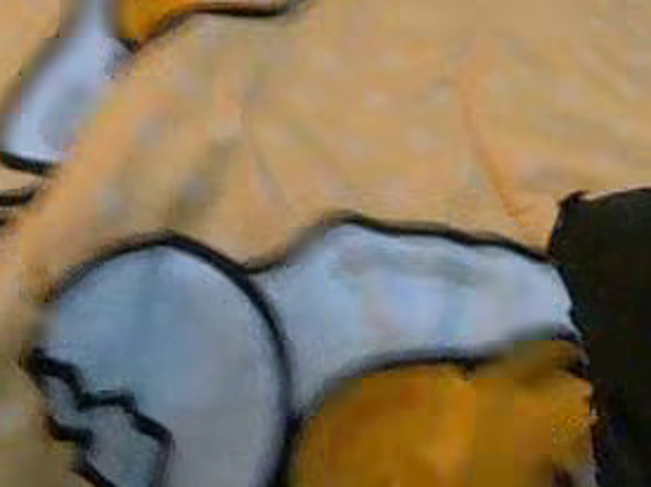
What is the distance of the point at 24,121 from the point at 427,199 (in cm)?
15.1

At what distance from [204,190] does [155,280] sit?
0.119 ft

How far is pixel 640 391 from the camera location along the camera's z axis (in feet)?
0.310

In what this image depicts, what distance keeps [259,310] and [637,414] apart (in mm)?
244

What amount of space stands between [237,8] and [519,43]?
0.431ft

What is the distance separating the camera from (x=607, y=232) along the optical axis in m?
0.100

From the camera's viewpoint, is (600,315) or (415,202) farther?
(415,202)

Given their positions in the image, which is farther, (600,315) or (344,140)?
(344,140)

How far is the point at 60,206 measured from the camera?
12.25 inches

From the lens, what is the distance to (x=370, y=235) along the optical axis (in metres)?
0.353

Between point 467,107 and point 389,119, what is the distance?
0.037 meters

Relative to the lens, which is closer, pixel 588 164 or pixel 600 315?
pixel 600 315

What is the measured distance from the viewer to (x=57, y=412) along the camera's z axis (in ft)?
1.041

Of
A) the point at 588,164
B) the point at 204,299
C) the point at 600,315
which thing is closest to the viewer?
the point at 600,315

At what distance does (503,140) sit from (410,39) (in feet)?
0.201

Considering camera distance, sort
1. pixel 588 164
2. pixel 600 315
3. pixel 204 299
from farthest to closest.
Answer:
pixel 588 164, pixel 204 299, pixel 600 315

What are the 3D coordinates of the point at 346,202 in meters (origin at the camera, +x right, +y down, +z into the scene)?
(0.007, -0.015, 0.354)

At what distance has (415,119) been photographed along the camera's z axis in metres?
0.386

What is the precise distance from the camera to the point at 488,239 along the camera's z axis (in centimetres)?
36.9

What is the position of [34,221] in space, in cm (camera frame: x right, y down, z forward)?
(-9.6, -0.7, 30.9)

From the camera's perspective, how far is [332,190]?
0.354m

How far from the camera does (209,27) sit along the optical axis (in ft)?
1.196

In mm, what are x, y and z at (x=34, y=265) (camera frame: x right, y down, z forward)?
(-95, 8, 305)
